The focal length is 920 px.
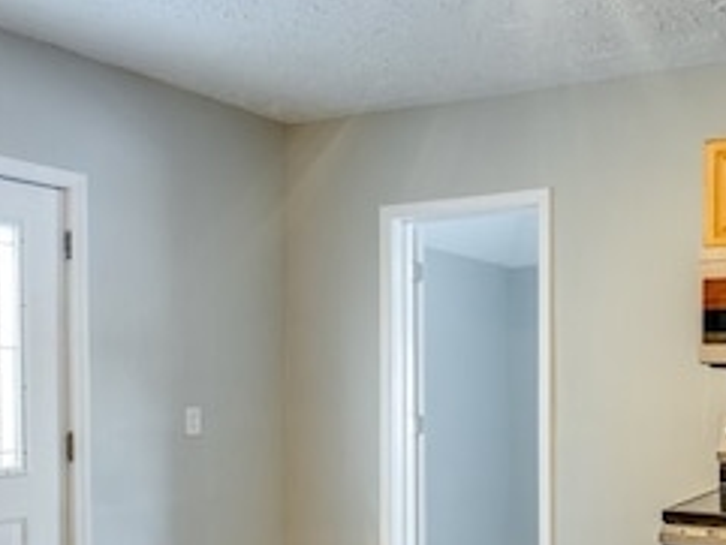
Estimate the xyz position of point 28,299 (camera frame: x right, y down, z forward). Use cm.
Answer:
(-118, 13, 374)

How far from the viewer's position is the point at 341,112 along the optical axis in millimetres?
4532

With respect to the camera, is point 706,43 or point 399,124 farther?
point 399,124

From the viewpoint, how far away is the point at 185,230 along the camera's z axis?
4.30 meters

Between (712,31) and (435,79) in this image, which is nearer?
(712,31)

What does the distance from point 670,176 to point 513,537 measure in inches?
135

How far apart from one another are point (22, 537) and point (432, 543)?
2550 mm

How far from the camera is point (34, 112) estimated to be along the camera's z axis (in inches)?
150

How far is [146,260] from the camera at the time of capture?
4.13m

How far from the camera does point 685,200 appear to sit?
346cm

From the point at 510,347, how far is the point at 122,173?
3.12 metres

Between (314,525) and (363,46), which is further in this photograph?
(314,525)

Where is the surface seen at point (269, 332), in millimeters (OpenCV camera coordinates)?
(-417, 306, 4626)

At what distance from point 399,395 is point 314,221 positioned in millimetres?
962

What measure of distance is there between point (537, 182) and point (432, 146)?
584 mm

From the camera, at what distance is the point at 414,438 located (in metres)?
4.33

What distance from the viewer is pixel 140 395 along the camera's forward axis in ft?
13.3

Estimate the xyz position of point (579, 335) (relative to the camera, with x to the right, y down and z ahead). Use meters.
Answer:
(0.90, 0.26, 3.70)

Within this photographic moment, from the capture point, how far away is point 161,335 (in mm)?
4146

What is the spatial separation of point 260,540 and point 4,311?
1.57 metres

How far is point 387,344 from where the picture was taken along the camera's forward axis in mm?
4313
